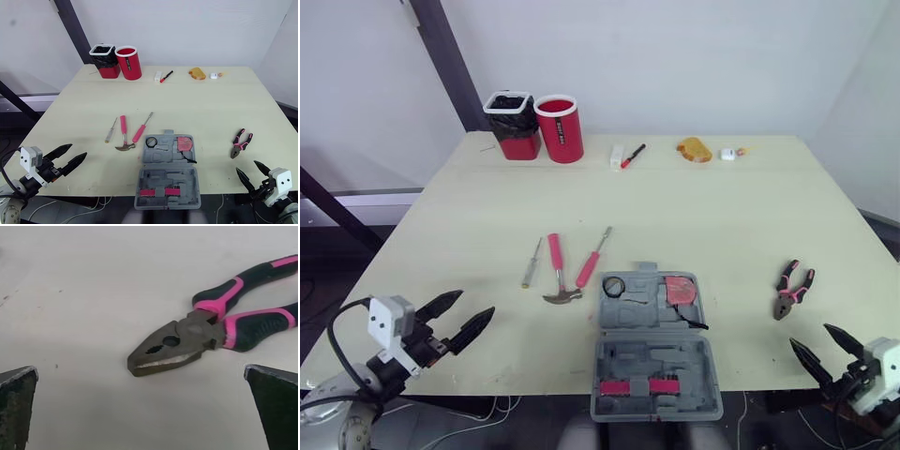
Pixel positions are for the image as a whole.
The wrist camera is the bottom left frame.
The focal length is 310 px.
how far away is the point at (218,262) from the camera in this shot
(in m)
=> 0.267 meters
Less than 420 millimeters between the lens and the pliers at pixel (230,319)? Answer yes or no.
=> Yes
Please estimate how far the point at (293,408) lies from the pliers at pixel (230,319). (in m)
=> 0.116 meters
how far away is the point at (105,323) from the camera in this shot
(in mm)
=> 209 millimeters
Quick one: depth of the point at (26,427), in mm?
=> 84 millimeters
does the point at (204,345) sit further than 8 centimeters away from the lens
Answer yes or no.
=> Yes
